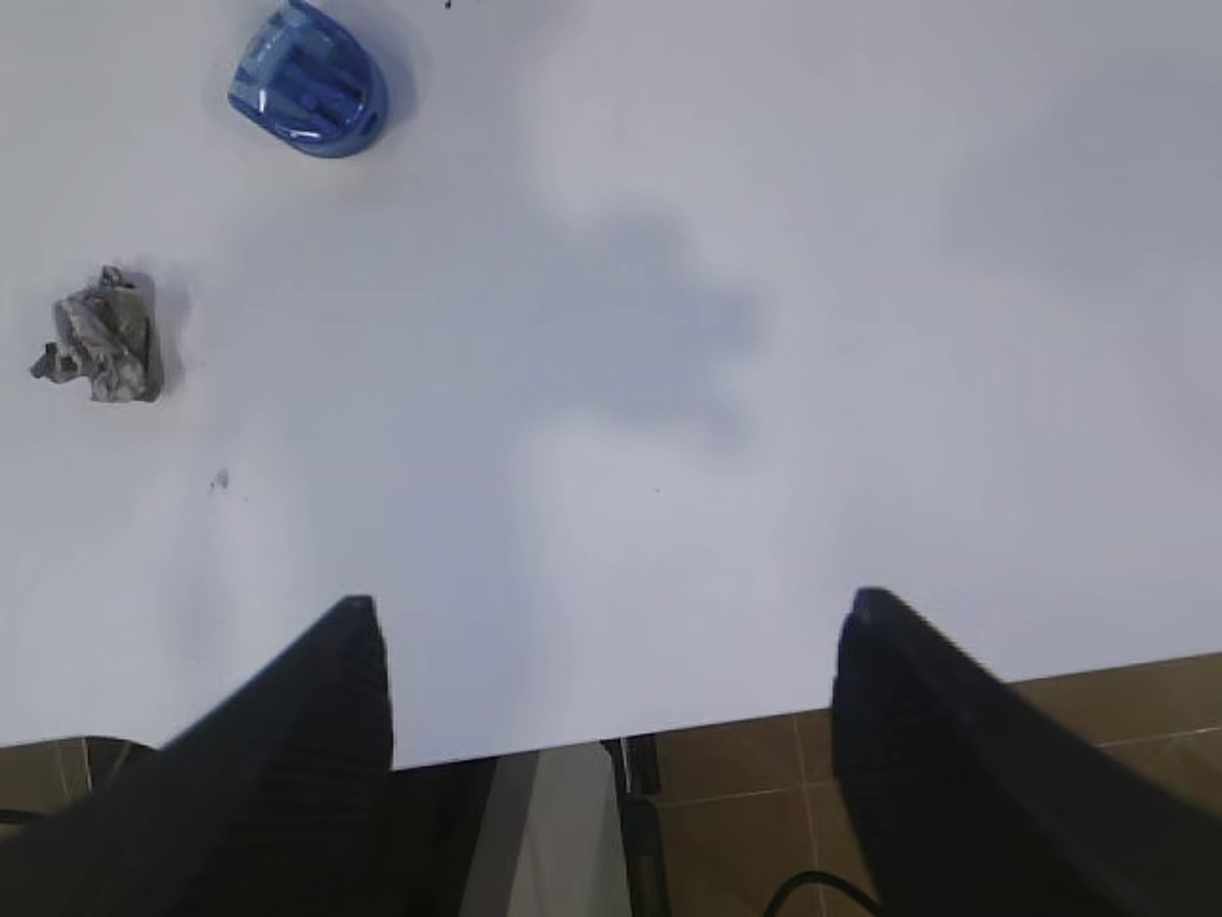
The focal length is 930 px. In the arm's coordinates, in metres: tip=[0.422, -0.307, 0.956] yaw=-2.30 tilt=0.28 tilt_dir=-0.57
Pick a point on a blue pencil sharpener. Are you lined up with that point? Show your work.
Blue pencil sharpener: pixel (308, 81)
Going straight down, the gripper lands at: (620, 423)
Gap right in the image: about -0.087 m
Gap up in the image: about 0.098 m
Image right, in the arm's axes = (cos(yaw), sin(yaw)) = (cos(-2.30), sin(-2.30)) = (-0.666, -0.746)
Image up, in the arm's axes = (-sin(yaw), cos(yaw)) = (0.746, -0.666)
Move = gap right * image right + gap up * image up = -0.087 * (-0.666, -0.746) + 0.098 * (0.746, -0.666) = (0.131, 0.000) m
Target = tip + move = (0.422, -0.307) + (0.131, 0.000) = (0.553, -0.307) m
Length of the move = sqrt(0.131^2 + 0.000^2) = 0.131 m
Lined up (within 0.02 m)? 0.131 >= 0.02, so no
